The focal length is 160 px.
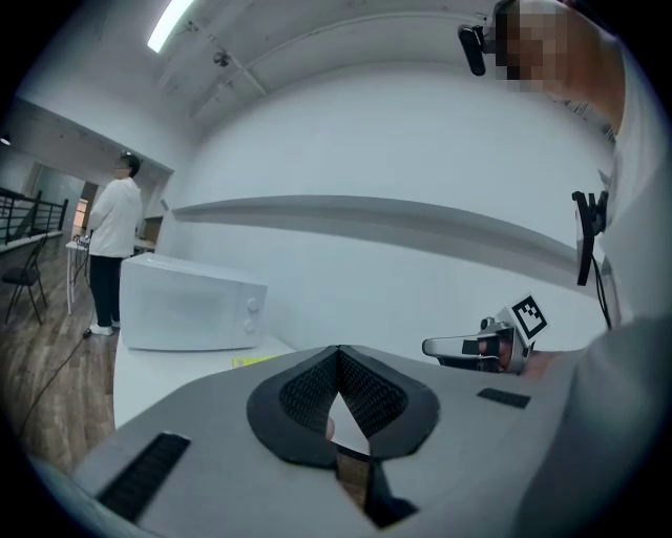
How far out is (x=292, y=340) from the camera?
0.890 meters

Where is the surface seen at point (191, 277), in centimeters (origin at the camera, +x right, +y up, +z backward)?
(-41.1, -2.8, -35.5)

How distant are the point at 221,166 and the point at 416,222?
6.131 ft

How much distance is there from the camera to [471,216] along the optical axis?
0.530 metres

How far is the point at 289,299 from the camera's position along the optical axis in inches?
36.51

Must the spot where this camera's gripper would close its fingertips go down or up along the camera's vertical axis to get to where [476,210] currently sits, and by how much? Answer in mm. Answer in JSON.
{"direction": "up", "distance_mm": 282}

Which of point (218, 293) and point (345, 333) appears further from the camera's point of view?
point (345, 333)

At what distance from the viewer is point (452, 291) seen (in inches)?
24.78

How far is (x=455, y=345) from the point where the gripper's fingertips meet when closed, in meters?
0.172

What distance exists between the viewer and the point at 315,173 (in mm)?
780

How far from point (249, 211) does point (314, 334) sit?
1.084 m

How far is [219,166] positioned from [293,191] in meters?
1.258

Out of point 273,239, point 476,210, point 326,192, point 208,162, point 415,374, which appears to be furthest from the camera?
point 208,162

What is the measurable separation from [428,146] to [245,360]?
116.0 centimetres

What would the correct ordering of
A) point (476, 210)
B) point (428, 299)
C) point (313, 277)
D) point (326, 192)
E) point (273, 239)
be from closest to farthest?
1. point (476, 210)
2. point (428, 299)
3. point (326, 192)
4. point (313, 277)
5. point (273, 239)

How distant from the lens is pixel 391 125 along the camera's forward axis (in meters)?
0.665

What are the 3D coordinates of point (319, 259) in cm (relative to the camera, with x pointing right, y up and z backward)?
(-9.9, 5.1, -88.7)

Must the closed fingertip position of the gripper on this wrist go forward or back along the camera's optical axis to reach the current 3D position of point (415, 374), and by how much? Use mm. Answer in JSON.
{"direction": "back", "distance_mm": 46}

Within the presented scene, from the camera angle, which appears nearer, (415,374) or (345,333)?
(415,374)

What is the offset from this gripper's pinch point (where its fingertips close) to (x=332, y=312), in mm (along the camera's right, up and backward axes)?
(-34, -184, -712)

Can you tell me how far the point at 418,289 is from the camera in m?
0.687

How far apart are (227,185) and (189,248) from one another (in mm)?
1147

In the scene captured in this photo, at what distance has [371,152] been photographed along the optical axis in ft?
2.243

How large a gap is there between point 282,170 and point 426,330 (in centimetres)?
119.5

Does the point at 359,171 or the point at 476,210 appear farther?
the point at 359,171

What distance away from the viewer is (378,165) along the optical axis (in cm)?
66.1

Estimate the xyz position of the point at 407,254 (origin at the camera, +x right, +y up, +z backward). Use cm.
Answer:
(33.8, 6.3, -72.2)
